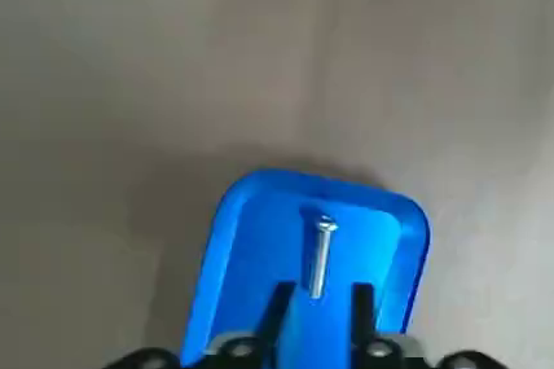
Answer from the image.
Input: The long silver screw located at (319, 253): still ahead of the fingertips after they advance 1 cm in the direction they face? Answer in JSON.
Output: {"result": true}
